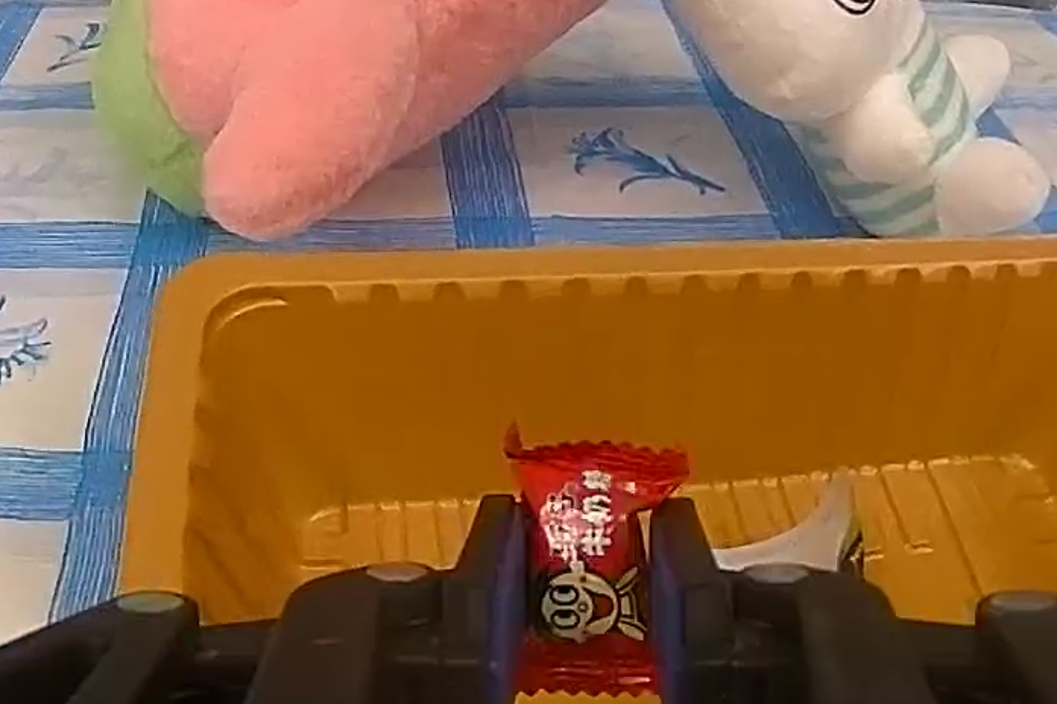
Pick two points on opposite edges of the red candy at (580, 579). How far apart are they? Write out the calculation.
True size: about 3.4 cm
Edge pixels: (566, 690), (598, 442)
Size in pixels = sqrt((598 - 566)^2 + (690 - 442)^2) = 250 px
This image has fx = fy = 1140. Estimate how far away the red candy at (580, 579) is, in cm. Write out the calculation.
Distance = focal length * true size / size in pixels = 1140 * 3.4 / 250 = 15.5 cm
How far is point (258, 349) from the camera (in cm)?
25.7
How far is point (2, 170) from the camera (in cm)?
39.6
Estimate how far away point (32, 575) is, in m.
0.26
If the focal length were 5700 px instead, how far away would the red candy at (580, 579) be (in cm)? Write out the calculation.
Distance = focal length * true size / size in pixels = 5700 * 3.4 / 250 = 77.5 cm
